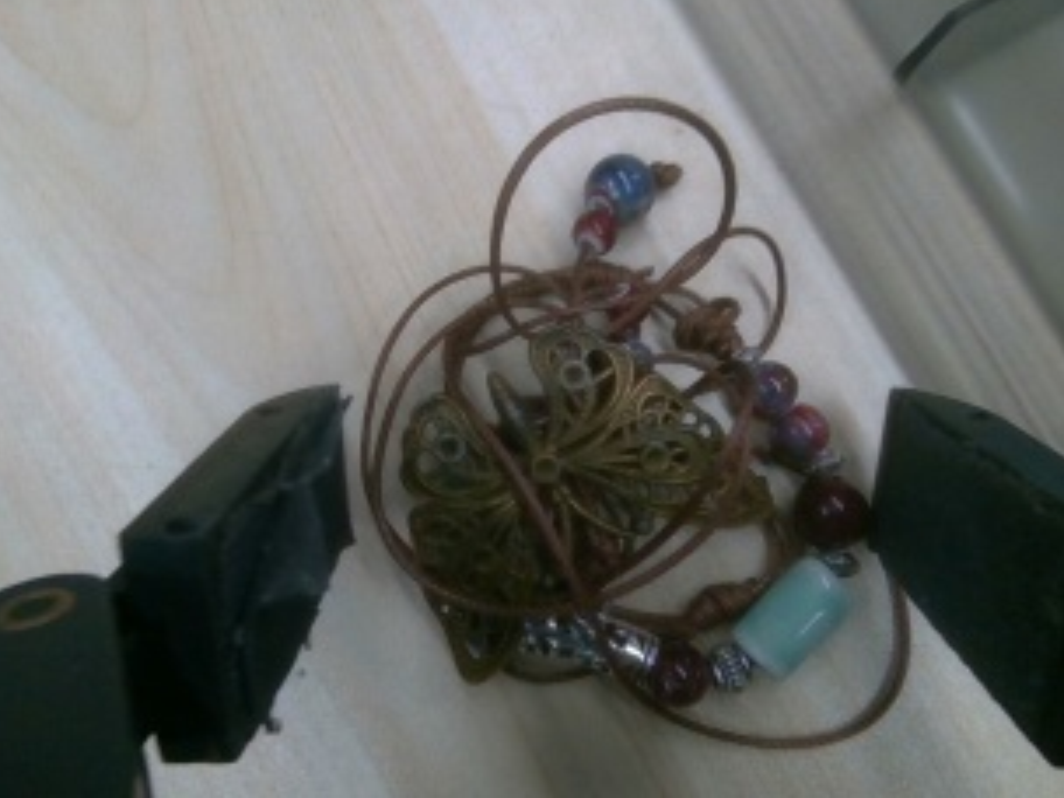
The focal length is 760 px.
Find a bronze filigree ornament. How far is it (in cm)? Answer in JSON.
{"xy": [579, 474], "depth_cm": 9.7}
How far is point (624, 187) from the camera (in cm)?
10.5
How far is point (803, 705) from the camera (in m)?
0.106
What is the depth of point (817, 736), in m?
0.105
